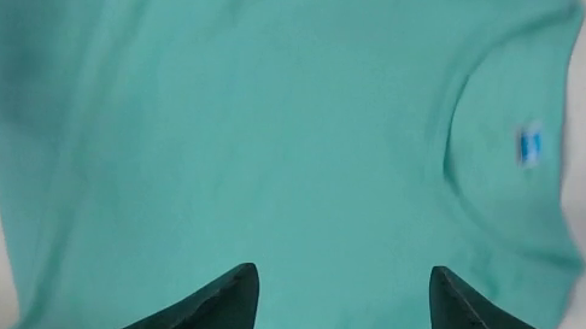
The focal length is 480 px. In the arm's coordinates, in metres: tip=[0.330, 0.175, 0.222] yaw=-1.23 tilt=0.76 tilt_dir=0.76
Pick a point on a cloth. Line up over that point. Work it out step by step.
Cloth: pixel (310, 105)
Where the gripper would land: (460, 192)
Gap right in the image ≈ -0.117 m
Gap up in the image ≈ 0.062 m
Image right, in the arm's axes = (cos(yaw), sin(yaw)) = (cos(-1.23), sin(-1.23)) = (0.334, -0.942)
Image up, in the arm's axes = (-sin(yaw), cos(yaw)) = (0.942, 0.334)
Move = gap right × image right + gap up × image up = -0.117 × (0.334, -0.942) + 0.062 × (0.942, 0.334) = (0.019, 0.131) m
Target = tip + move = (0.330, 0.175) + (0.019, 0.131) = (0.349, 0.306) m
Length of the move = √(0.019² + 0.131²) = 0.132 m
Lined up before the move (within 0.02 m)? 0.132 ≥ 0.02, so no
